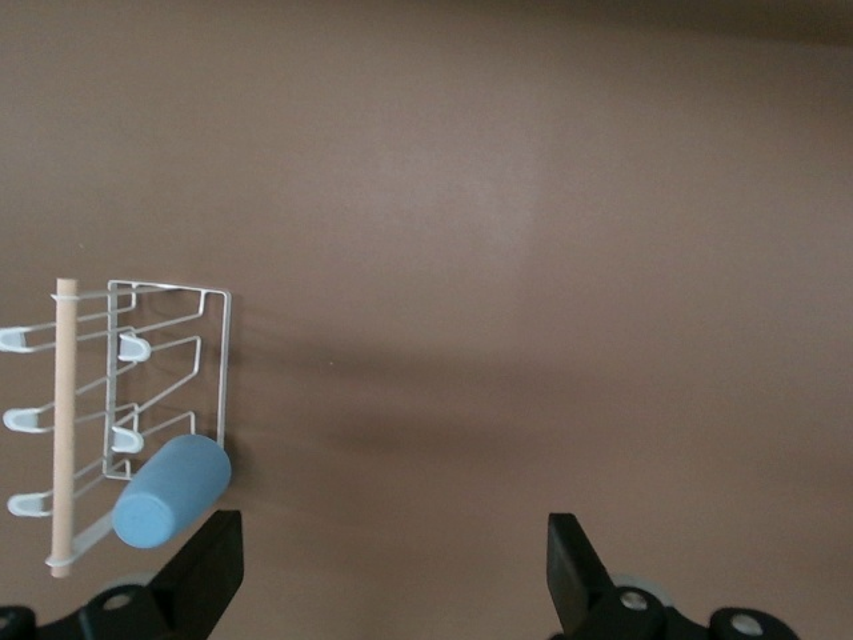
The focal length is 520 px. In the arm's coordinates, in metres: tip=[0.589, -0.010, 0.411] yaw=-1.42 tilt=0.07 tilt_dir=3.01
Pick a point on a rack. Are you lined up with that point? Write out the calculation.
Rack: at (131, 346)
Going straight down, the gripper lands at: (429, 323)
Error right in the picture ≈ -0.240 m
Error up in the picture ≈ 0.008 m (measured parallel to the ground, though from here the point appears below the landing spot)
Picture right, in the arm's axes = (cos(yaw), sin(yaw)) = (cos(-1.42), sin(-1.42)) = (0.150, -0.989)
Picture up, in the arm's axes = (-sin(yaw), cos(yaw)) = (0.989, 0.150)
Move = error right · picture right + error up · picture up = -0.240 · (0.150, -0.989) + 0.008 · (0.989, 0.150) = (-0.028, 0.239) m
Goal = tip + move = (0.589, -0.010) + (-0.028, 0.239) = (0.561, 0.229) m
Length of the move = √((-0.028)² + 0.239²) = 0.241 m
Lined up (within 0.02 m)? 0.241 ≥ 0.02, so no
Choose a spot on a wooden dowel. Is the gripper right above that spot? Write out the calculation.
Wooden dowel: at (67, 287)
Going straight down, the gripper lands at: (429, 323)
Error right in the picture ≈ -0.276 m
Error up in the picture ≈ 0.058 m
Picture right, in the arm's axes = (cos(yaw), sin(yaw)) = (cos(-1.42), sin(-1.42)) = (0.150, -0.989)
Picture up, in the arm's axes = (-sin(yaw), cos(yaw)) = (0.989, 0.150)
Move = error right · picture right + error up · picture up = -0.276 · (0.150, -0.989) + 0.058 · (0.989, 0.150) = (0.016, 0.282) m
Goal = tip + move = (0.589, -0.010) + (0.016, 0.282) = (0.605, 0.272) m
Length of the move = √(0.016² + 0.282²) = 0.282 m
Lined up (within 0.02 m)? 0.282 ≥ 0.02, so no
